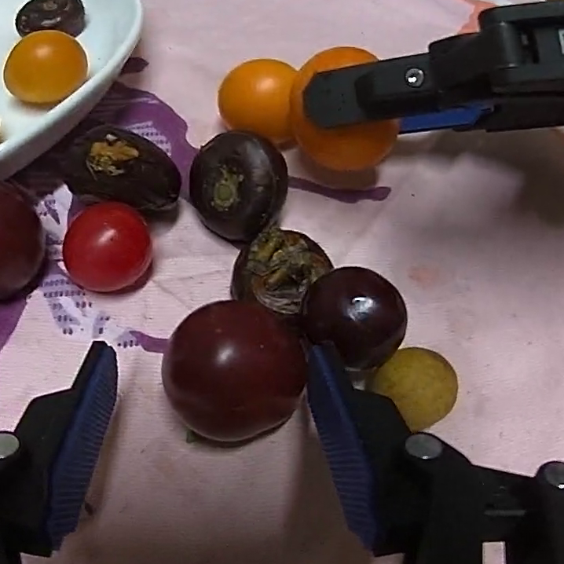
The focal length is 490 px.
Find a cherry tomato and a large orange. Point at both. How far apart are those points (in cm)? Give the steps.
Cherry tomato: at (106, 247), depth ≈ 15.2 cm
Large orange: at (346, 146), depth ≈ 16.0 cm
Difference across the image ≈ 8.7 cm
Depth difference = 16.0 − 15.2 = 0.8 cm
Distance = √(difference across the image² + depth difference²) = √(8.7² + 0.8²) = 8.7 cm
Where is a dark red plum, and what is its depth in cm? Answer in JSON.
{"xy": [233, 382], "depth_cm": 11.0}
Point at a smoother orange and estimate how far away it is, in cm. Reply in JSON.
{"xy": [257, 100], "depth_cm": 18.7}
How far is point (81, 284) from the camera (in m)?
0.156
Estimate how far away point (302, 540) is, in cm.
11.1
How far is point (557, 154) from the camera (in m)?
0.194
